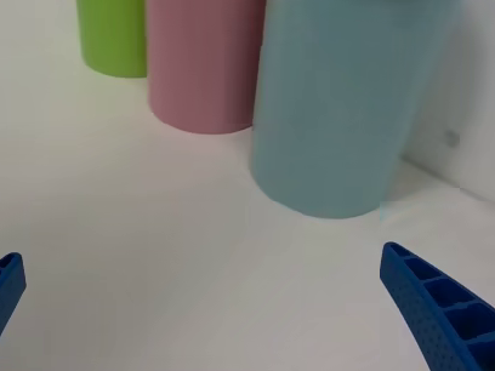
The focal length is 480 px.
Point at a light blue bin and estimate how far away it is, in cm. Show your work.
Location: (350, 100)
Opposite edges: (258, 71), (428, 87)
Apparent size = √((428 - 258)² + (87 - 71)²) = 171 px
Physical size ≈ 14.4 cm
Depth = focal length · physical size / apparent size = 480 · 14.4 / 171 = 40.4 cm
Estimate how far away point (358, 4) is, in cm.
33.2
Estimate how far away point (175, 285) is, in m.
0.380
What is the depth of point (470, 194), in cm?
49.2
